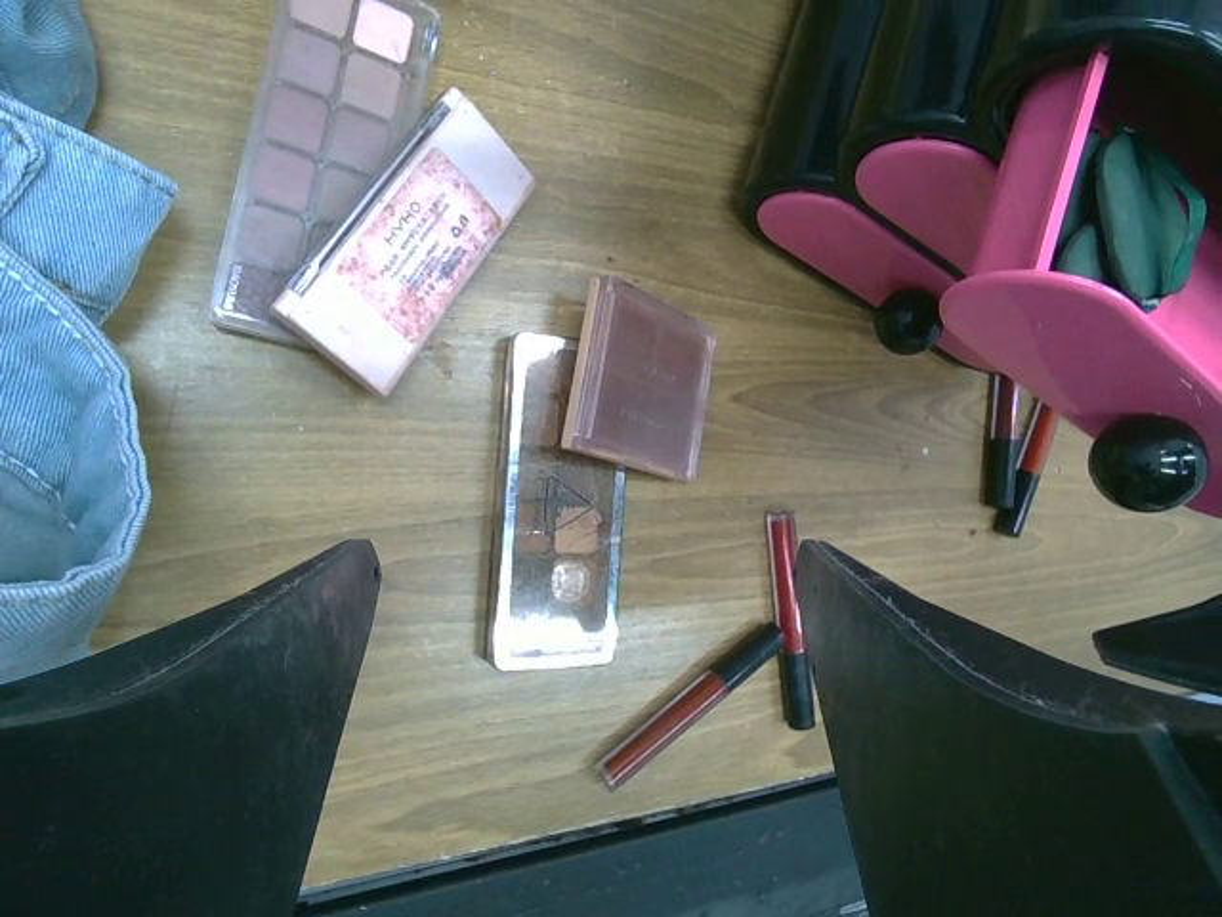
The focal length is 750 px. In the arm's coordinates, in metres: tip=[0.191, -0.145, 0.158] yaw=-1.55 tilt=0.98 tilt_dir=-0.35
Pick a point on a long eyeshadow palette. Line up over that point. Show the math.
Long eyeshadow palette: at (350, 62)
Going straight down, the gripper lands at: (416, 524)
Error right in the image ≈ -0.026 m
Error up in the image ≈ 0.163 m
Image right, in the arm's axes = (cos(yaw), sin(yaw)) = (cos(-1.55), sin(-1.55)) = (0.021, -1.000)
Image up, in the arm's axes = (-sin(yaw), cos(yaw)) = (1.000, 0.021)
Move = error right × image right + error up × image up = -0.026 × (0.021, -1.000) + 0.163 × (1.000, 0.021) = (0.162, 0.029) m
New position = tip + move = (0.191, -0.145) + (0.162, 0.029) = (0.353, -0.116) m
Distance to move = √(0.162² + 0.029²) = 0.165 m
Lined up before moving (within 0.02 m)? 0.165 ≥ 0.02, so no
